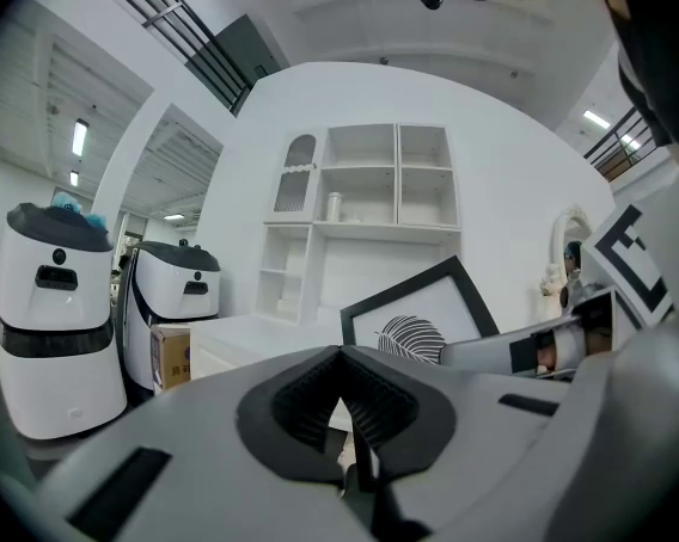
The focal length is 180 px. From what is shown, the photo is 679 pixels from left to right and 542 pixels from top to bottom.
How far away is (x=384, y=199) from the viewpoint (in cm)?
101.3

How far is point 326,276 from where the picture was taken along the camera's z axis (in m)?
1.07

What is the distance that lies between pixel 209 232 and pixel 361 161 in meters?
1.45

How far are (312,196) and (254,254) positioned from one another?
680 millimetres

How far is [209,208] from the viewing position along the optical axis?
1.48 metres

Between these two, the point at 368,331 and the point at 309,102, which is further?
the point at 309,102

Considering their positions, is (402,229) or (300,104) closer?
(402,229)

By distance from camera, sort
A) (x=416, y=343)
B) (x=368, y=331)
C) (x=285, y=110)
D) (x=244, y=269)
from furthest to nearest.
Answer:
(x=285, y=110) > (x=244, y=269) > (x=368, y=331) > (x=416, y=343)

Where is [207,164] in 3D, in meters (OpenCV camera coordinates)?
(-2.093, -1.670, 2.183)

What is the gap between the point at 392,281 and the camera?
0.97 metres

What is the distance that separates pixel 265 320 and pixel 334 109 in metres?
1.71

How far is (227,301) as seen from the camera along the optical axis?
126.6 centimetres

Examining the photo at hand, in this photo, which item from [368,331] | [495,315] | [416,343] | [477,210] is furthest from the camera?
[477,210]

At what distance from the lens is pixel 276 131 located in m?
1.35

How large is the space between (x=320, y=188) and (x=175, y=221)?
5817mm

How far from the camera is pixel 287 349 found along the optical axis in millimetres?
534

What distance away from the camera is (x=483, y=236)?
84.3cm

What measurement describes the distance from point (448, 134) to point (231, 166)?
1860 millimetres

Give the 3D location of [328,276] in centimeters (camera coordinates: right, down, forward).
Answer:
(-6.8, 3.2, 107.1)

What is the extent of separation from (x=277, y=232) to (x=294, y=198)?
239 mm

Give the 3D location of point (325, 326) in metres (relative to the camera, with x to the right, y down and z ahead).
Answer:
(-0.070, 0.285, 0.903)

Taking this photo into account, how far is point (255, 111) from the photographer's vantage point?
5.009ft

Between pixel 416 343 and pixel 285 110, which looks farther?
pixel 285 110
